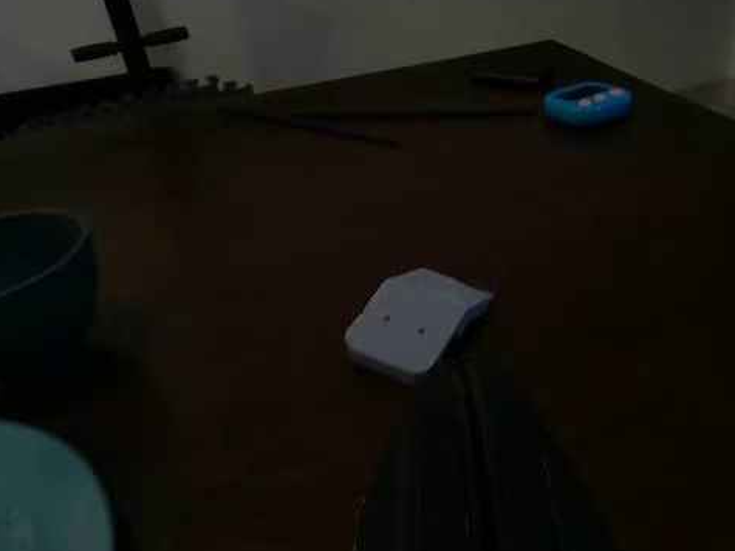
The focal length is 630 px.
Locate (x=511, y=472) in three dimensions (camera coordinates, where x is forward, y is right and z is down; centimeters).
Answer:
(7.6, 1.7, 2.4)

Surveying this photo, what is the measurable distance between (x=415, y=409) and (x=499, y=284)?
26.9 centimetres

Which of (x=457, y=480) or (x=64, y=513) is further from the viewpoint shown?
(x=64, y=513)

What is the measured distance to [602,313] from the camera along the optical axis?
314 mm

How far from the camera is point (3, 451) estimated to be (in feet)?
0.860

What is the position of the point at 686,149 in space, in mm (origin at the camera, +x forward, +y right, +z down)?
(464, 234, -93)

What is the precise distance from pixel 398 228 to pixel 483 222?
0.180 feet

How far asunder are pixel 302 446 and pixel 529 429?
0.632 feet

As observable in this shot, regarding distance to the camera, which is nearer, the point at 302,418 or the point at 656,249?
the point at 302,418

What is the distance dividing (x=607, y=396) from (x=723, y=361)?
2.29 inches

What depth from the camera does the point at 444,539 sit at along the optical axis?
68 mm

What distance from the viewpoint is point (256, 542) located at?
225mm

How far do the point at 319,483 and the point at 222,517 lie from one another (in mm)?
38

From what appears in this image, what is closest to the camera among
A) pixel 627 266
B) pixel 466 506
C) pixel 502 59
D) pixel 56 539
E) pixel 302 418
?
pixel 466 506

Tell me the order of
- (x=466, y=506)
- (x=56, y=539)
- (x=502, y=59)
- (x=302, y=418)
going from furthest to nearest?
(x=502, y=59) > (x=302, y=418) > (x=56, y=539) > (x=466, y=506)

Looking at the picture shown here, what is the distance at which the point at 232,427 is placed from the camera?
0.279 m

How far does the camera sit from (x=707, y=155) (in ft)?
1.483

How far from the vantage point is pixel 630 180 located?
0.432 meters

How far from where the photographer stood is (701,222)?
1.230 feet

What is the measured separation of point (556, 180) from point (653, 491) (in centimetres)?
26.9

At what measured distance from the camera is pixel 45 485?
0.800 ft

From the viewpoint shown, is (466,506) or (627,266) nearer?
(466,506)

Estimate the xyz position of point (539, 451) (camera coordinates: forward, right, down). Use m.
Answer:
(0.081, 0.022, 0.023)
